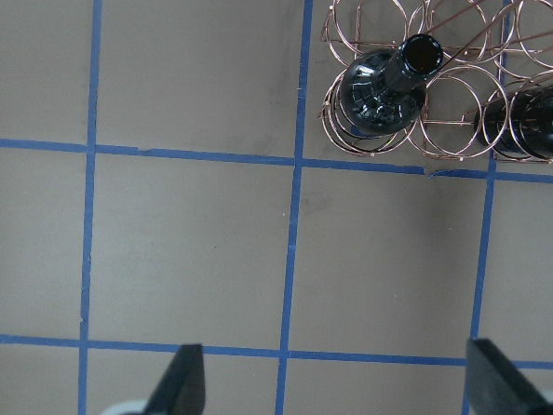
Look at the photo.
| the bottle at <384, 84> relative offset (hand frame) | right by 51 millimetres / up by 124 millimetres / forward by 177 millimetres |
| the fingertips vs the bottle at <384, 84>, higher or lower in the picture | lower |
